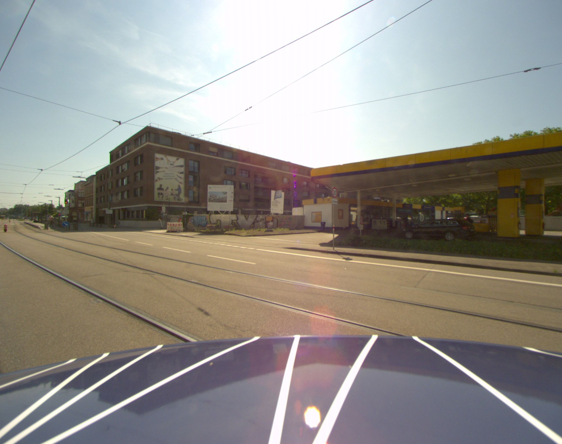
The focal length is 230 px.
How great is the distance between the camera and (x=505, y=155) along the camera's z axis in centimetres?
1075

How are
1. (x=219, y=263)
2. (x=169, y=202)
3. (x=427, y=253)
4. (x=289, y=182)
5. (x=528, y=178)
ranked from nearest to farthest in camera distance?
(x=219, y=263) → (x=427, y=253) → (x=528, y=178) → (x=169, y=202) → (x=289, y=182)

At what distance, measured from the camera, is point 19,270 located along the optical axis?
7.92 metres

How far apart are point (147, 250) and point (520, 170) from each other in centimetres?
2263

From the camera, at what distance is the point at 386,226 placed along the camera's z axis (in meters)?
27.2

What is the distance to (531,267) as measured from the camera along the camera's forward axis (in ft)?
24.2

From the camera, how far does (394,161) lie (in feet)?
46.8

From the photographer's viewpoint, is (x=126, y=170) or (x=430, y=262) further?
(x=126, y=170)

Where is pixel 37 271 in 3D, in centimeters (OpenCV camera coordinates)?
(-763, 155, 782)

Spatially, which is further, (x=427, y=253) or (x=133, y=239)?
(x=133, y=239)

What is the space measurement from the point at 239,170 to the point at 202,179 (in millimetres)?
8980

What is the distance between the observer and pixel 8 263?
30.0 feet

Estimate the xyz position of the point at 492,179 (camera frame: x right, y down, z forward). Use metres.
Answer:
(17.15, -3.42, 17.27)

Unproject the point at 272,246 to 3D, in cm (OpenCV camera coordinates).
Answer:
(-48, 161, 1520)

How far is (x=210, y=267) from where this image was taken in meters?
8.17

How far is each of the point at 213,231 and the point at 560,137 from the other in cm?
2562

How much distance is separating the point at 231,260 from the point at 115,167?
58.3 m

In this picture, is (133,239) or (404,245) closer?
(404,245)

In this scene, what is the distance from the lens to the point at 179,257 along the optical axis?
33.4 ft

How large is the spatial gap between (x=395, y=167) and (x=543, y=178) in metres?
13.8

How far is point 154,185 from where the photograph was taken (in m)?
41.3

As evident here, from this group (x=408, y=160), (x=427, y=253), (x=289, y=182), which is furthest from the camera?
(x=289, y=182)

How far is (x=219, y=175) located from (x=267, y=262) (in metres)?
43.4
